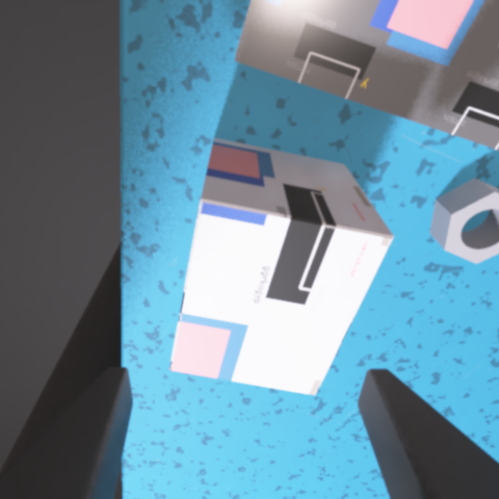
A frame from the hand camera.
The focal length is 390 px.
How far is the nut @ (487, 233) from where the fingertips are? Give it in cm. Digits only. 14.8
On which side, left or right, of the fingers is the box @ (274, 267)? right
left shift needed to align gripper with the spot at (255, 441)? no
